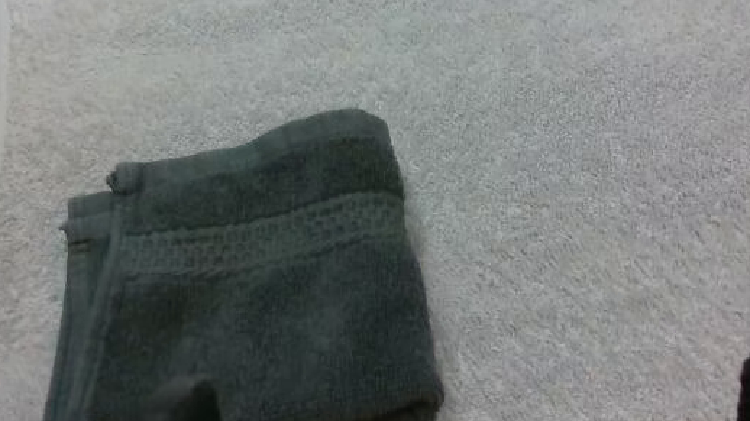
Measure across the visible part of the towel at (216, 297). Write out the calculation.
Real size ~ 14.4 cm
Edge pixels: (60, 326), (415, 261)
Size in the image = sqrt((415 - 60)**2 + (326 - 261)**2) = 361 px
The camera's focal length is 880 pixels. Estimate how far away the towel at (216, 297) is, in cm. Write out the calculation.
Distance = focal length * real size / size in the image = 880 * 14.4 / 361 = 35.1 cm
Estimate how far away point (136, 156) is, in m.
0.43
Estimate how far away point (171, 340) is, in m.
0.34
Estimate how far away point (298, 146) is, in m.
0.38
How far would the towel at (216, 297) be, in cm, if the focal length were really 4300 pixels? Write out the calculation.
Distance = focal length * real size / size in the image = 4300 * 14.4 / 361 = 171.5 cm
